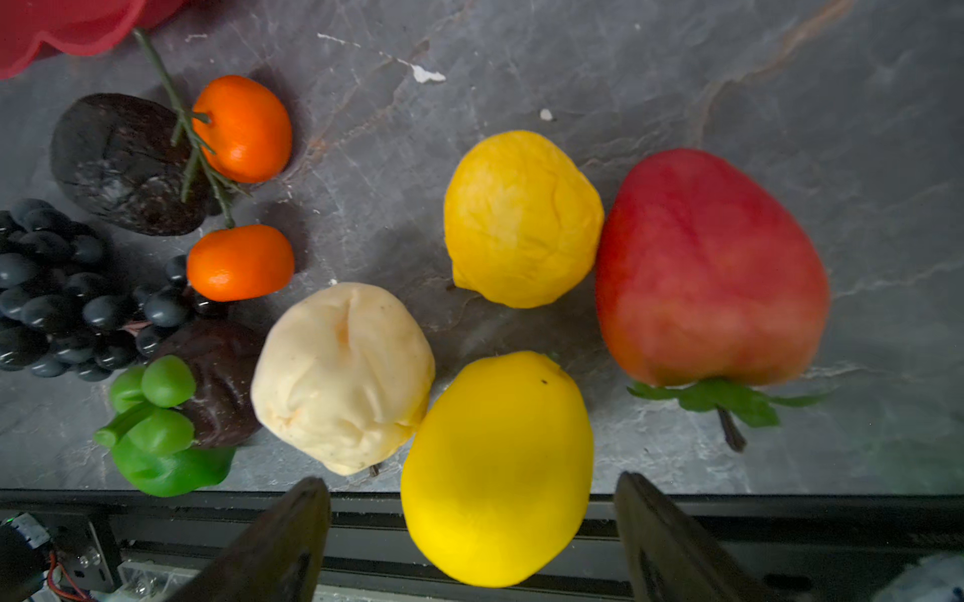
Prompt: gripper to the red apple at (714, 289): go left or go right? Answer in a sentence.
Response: Horizontally, the red apple at (714, 289) is offset from the gripper to the right.

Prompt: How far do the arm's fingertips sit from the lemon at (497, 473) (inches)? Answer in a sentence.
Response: The gap between the jaw tips and the lemon at (497, 473) is about 0.6 in.

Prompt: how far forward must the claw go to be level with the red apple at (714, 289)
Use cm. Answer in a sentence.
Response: The fingertips would draw even with the red apple at (714, 289) after a forward move of 1.5 cm.

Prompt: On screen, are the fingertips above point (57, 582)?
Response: Yes.

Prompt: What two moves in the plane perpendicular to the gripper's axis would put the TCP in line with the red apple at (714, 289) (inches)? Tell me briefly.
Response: Move 2.5 in to the right and 2.0 in up.

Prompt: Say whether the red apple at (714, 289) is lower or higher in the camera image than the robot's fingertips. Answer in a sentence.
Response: The red apple at (714, 289) is higher in the camera image.

